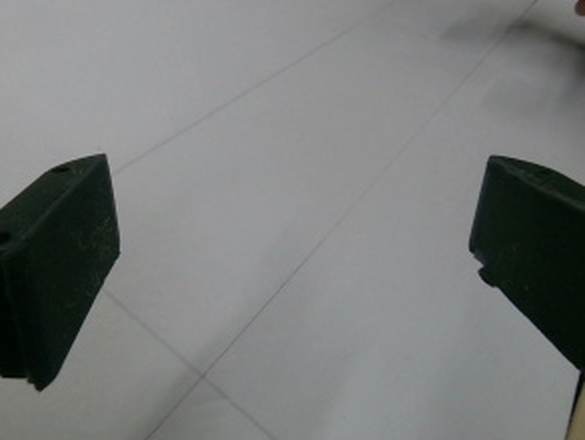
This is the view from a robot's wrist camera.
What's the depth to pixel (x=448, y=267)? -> 19.3 cm
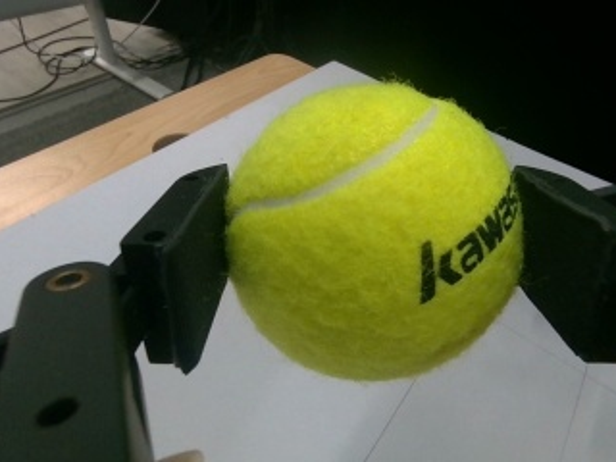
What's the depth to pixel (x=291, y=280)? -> 6.7 cm
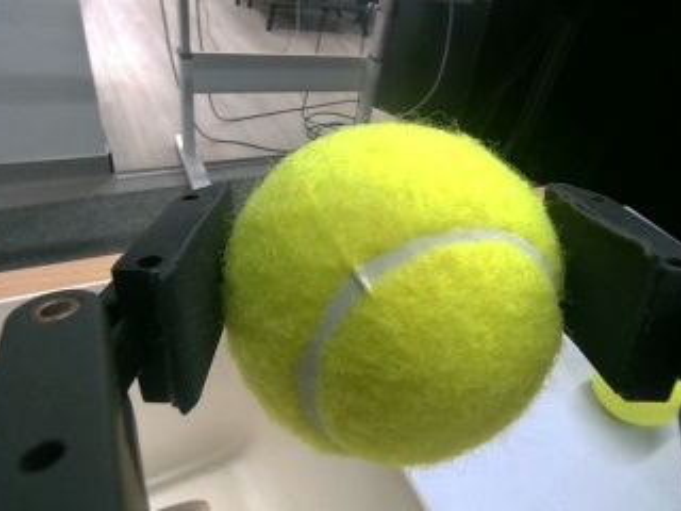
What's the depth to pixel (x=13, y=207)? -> 148.8 cm
